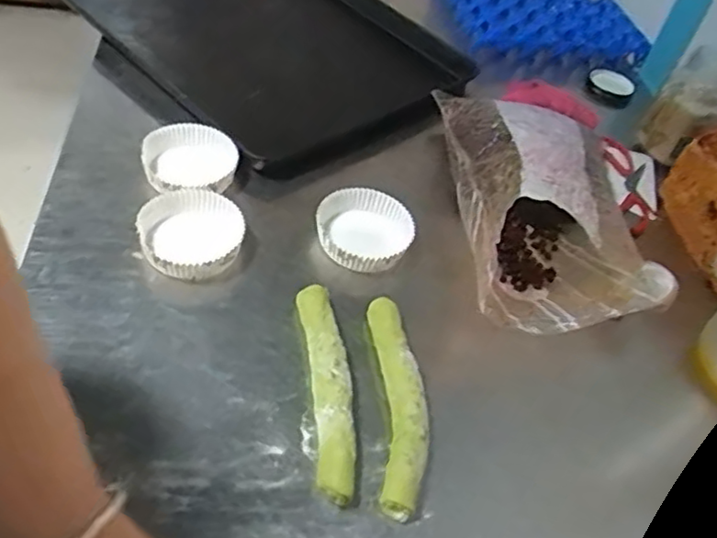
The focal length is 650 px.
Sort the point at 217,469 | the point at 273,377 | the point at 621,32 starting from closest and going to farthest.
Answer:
the point at 217,469 → the point at 273,377 → the point at 621,32

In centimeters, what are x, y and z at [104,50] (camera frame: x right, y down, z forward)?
(-33.9, -29.2, 86.4)

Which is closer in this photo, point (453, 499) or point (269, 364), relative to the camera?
point (453, 499)

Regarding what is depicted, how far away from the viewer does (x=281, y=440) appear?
51.5 cm

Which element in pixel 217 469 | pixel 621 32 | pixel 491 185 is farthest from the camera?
pixel 621 32

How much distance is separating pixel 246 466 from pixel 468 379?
236 millimetres

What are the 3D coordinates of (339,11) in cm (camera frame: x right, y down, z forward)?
(-3.1, -41.9, 105.8)

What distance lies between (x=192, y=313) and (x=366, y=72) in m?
0.558

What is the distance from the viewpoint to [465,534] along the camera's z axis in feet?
1.615

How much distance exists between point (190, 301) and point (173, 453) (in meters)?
0.158

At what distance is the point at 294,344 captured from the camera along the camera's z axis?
1.910ft

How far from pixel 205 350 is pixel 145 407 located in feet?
0.237

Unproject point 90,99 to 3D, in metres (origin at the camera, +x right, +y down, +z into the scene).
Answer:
(-0.330, -0.209, 0.799)

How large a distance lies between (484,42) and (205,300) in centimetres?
69.5

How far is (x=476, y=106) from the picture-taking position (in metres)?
0.762

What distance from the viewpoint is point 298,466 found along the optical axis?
0.502 m

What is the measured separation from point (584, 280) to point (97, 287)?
46.4 centimetres

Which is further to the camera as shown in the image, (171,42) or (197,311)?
(171,42)

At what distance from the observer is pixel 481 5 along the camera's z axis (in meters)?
1.046

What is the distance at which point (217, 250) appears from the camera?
2.130ft

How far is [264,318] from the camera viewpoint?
23.65 inches

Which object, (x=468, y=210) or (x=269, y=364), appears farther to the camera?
(x=468, y=210)

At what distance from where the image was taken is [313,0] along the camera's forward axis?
1.075 metres
